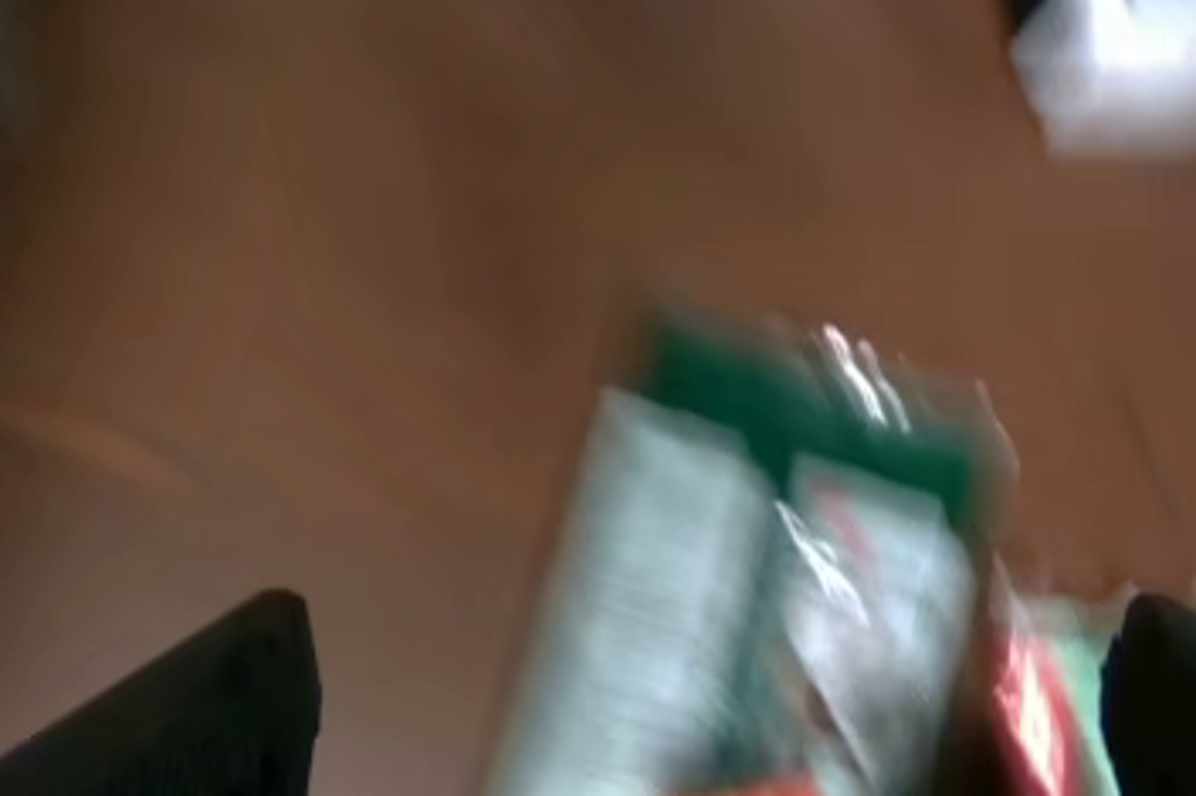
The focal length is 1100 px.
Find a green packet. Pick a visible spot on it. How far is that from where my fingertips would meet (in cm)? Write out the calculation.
Where the fingertips would meet: at (693, 656), depth: about 9.5 cm
Green packet: at (774, 547), depth: about 37.6 cm
Forward = object depth - fingertip depth = 37.6 - 9.5 = 28.1 cm
Right of the fingertips: about 2.5 cm
Down from the fingertips: about 6.2 cm
Straight-line distance = sqrt(forward^2 + right^2 + down^2) = sqrt(28.1^2 + 2.5^2 + 6.2^2) = 28.9 cm
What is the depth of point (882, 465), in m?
0.397
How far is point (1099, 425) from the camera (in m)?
0.433
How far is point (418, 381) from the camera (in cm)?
36.6
